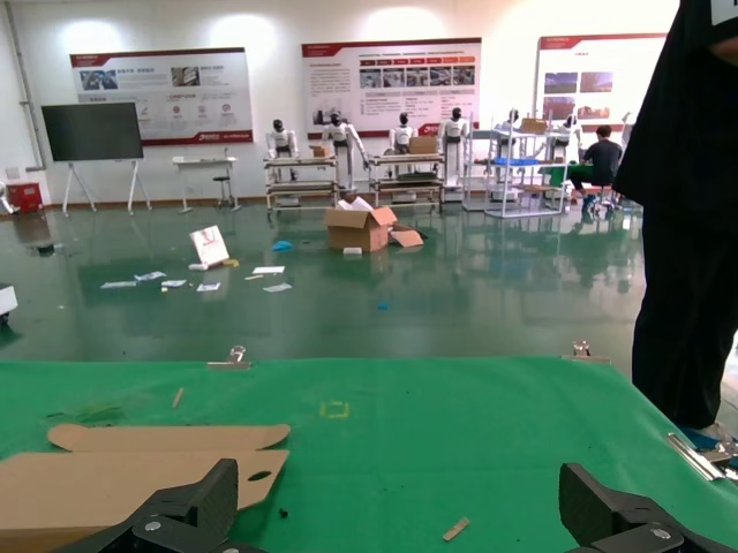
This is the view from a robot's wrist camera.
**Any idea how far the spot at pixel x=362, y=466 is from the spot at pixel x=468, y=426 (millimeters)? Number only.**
152

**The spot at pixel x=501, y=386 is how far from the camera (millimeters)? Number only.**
672

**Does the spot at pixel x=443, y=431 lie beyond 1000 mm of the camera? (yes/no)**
no

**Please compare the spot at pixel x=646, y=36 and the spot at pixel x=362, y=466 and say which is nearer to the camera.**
spot at pixel x=362, y=466

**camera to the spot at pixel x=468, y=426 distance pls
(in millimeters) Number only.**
581

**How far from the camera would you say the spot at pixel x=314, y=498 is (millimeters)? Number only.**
471

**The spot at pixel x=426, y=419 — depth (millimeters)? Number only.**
601

